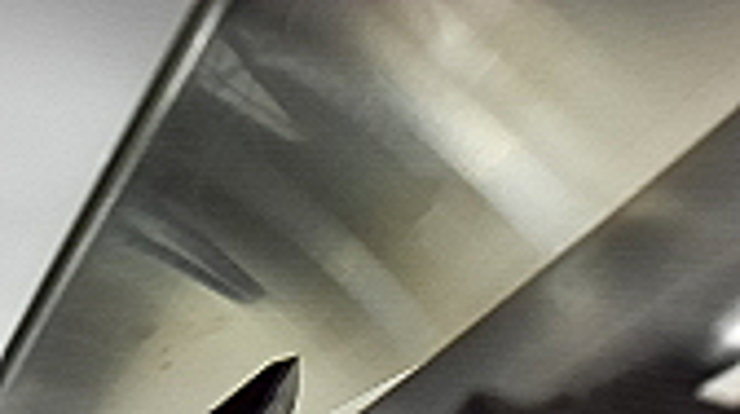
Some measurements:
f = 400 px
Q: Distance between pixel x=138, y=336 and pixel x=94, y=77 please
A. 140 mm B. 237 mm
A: A
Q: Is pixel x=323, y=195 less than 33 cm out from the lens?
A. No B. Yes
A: B
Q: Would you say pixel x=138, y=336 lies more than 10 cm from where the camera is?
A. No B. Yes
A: B
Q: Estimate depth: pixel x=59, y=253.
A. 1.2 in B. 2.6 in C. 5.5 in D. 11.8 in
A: C
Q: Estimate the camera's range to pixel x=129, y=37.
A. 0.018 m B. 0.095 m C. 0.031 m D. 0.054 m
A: B
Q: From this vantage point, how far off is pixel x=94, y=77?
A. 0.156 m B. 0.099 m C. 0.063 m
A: B
